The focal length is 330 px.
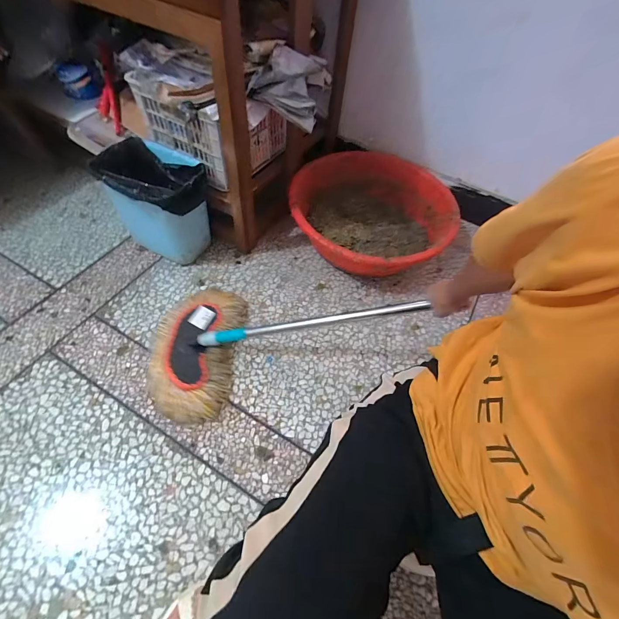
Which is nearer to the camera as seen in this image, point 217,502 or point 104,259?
point 217,502

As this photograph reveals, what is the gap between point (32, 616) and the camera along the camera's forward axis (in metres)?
0.560

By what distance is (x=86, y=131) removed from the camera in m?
1.063

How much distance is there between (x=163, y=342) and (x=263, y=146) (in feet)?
2.165

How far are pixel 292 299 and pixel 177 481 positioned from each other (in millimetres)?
543

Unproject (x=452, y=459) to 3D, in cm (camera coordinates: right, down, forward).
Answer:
(16.2, 16.9, 37.1)

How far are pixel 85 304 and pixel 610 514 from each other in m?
1.107

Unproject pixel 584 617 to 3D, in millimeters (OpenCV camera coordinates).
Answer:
(188, 211, 225)

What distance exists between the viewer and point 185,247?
1.021 metres

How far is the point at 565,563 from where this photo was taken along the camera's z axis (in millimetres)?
230

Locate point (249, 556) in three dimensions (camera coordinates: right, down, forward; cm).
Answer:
(-5.3, 21.8, 29.0)

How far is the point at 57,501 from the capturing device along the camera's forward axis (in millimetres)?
657

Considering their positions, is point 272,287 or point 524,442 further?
point 272,287

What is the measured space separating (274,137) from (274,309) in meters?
0.540

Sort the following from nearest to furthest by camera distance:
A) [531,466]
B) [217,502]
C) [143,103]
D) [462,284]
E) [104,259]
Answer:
[531,466] → [462,284] → [217,502] → [143,103] → [104,259]

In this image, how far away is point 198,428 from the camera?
0.756 m

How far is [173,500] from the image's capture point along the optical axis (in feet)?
2.201

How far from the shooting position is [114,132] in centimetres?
108.6

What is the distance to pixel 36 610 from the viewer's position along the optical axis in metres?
0.564

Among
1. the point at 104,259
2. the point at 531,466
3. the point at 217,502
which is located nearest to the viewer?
the point at 531,466

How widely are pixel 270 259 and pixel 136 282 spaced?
41.2cm

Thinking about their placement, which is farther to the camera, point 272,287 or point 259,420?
point 272,287

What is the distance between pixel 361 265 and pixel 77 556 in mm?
890
